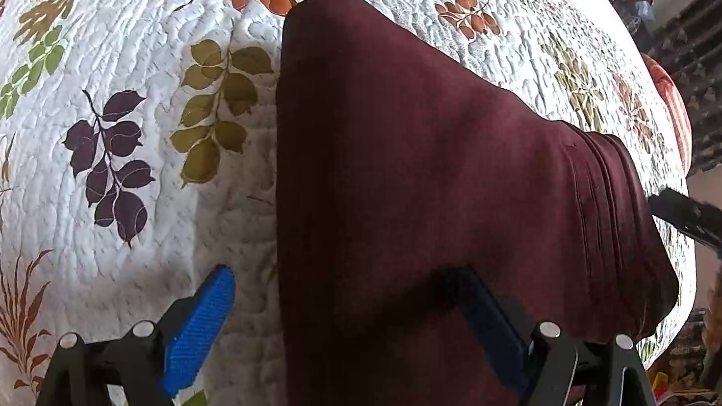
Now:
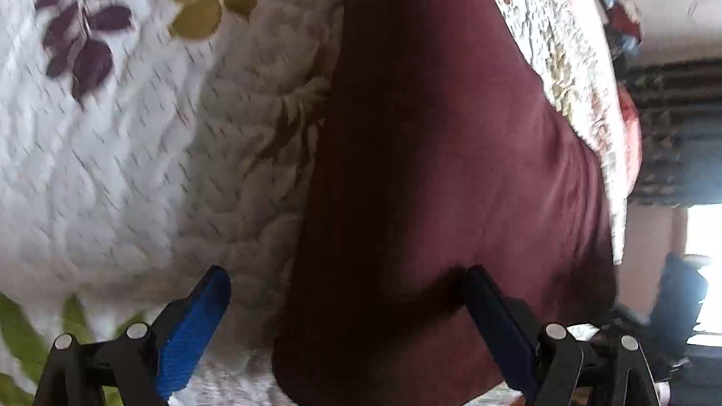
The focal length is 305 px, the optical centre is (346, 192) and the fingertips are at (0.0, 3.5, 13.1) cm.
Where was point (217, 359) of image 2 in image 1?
out of view
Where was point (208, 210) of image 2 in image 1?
[242, 313]
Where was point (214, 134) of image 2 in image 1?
[234, 253]
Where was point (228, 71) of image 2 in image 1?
[235, 202]
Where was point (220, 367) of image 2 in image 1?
out of view
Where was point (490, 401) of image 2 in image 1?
out of view
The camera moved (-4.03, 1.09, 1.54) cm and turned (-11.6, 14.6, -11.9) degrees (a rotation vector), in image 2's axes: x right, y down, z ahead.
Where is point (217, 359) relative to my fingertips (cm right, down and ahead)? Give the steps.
Match in image 1: out of view, so can't triangulate
Estimated depth ≈ 11.1 cm
Right of the camera ≈ -5.7 cm
Down from the camera ≈ 7.4 cm
Offset = (right, down, depth) − fingertips = (-5.7, 7.4, 11.1) − (0.0, 3.5, 13.1) = (-5.7, 3.9, -2.0) cm
Between the fingers? no
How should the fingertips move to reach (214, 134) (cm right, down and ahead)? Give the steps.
Match in image 1: (234, 253)
Lens distortion: small
Corrected for the turn = (234, 253) rotated by (11.6, -14.6, 11.9) degrees = (132, 159)
Shift in x = 132 − 214 = -82 px
Pixels from centre = 132 − 346 = -214 px
Depth = (focal length × move right − pixels from centre × move ahead) ÷ shift = (305 × (-4.03) − (-214) × 1.54) ÷ (-82) = (-1229.15 − (-329.56)) ÷ (-82) = -899.59 ÷ (-82) = 11.0 cm
Right of the camera ≈ -5.2 cm
Down from the camera ≈ -2.3 cm
Offset = (right, down, depth) − fingertips = (-5.2, -2.3, 11.0) − (0.0, 3.5, 13.1) = (-5.2, -5.8, -2.1) cm
Between the fingers? no
